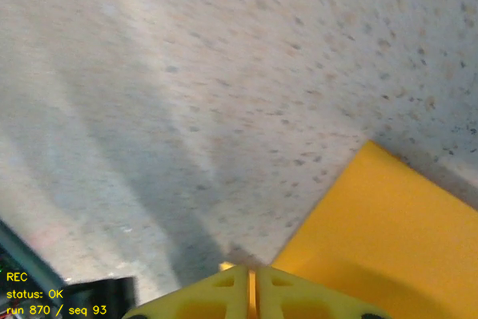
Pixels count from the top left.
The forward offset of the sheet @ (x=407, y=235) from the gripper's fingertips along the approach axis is 0.04 m.
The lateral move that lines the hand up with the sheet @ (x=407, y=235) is 0.07 m right.
